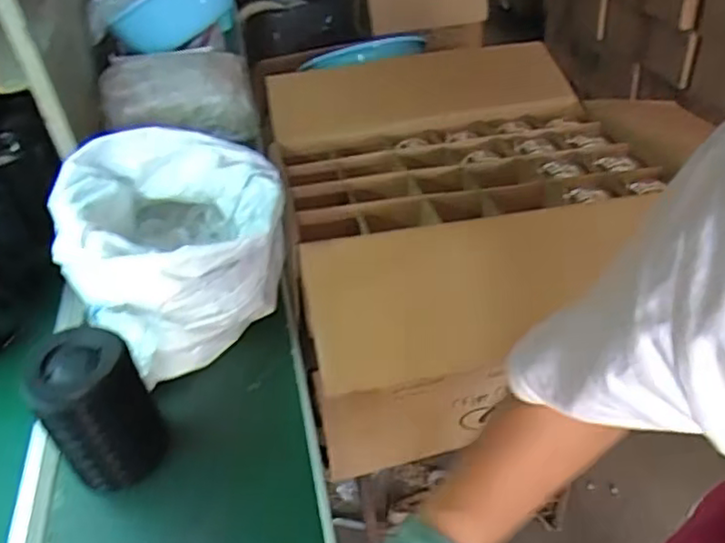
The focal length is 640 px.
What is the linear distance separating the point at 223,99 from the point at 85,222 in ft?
2.057

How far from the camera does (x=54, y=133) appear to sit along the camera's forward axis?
1147mm

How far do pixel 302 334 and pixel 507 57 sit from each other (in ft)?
2.978

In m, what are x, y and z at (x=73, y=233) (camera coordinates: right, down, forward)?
(-0.400, -0.052, 0.883)

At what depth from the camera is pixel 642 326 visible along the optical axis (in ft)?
0.842

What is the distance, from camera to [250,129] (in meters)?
1.496

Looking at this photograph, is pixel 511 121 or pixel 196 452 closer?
pixel 196 452

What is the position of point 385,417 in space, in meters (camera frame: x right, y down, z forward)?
(0.038, 0.240, 1.054)

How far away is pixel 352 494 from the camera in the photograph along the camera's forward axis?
1589mm

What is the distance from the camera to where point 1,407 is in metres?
1.022

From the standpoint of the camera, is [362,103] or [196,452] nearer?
[196,452]

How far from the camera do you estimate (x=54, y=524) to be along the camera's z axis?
2.561 feet

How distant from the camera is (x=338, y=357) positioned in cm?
100.6

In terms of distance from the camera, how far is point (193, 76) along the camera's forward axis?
1.417 meters

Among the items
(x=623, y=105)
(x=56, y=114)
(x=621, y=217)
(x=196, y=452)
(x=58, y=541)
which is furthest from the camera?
(x=623, y=105)

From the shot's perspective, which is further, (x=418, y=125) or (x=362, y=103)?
(x=362, y=103)

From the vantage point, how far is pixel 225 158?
3.341 feet

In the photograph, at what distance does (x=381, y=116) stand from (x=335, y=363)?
0.794 metres

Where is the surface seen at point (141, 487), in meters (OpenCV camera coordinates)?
(-0.277, 0.270, 0.800)

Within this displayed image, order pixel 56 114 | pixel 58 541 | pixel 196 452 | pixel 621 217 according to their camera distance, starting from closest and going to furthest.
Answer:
pixel 58 541 → pixel 196 452 → pixel 621 217 → pixel 56 114

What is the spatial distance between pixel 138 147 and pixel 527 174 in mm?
691

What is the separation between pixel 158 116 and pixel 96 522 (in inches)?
36.81

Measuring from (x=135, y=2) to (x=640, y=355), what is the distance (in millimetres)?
1546
